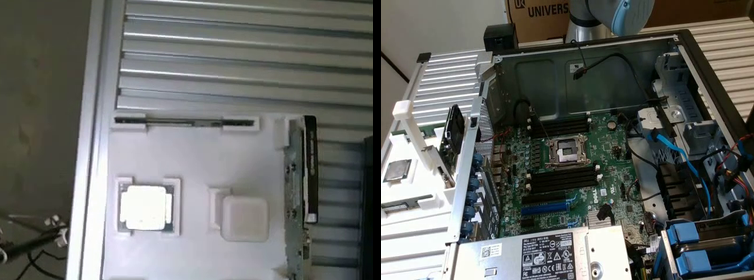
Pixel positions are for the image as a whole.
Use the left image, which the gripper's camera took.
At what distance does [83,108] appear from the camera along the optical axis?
391 mm

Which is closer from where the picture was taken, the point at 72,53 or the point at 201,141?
the point at 201,141

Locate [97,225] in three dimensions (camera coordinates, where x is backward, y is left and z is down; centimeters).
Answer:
(-37.3, 9.1, 8.8)

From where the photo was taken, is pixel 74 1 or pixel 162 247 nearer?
pixel 162 247

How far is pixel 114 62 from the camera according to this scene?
39.9 cm

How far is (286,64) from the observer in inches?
15.89

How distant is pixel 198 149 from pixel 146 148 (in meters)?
0.05

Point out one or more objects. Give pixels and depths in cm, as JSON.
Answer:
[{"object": "white tray", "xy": [191, 169], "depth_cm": 37.6}]

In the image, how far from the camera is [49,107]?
4.172 ft

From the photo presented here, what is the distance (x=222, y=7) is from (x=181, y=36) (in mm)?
54

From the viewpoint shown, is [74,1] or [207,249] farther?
[74,1]

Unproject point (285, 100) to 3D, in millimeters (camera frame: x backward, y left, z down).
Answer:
(-398, -104, -41)

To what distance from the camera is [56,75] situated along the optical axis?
1.29m

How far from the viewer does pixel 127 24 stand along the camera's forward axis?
406 millimetres

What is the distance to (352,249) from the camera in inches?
14.86

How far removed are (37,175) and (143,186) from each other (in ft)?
3.28

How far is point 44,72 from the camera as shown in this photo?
1291 mm

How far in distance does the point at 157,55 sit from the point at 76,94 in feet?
3.08
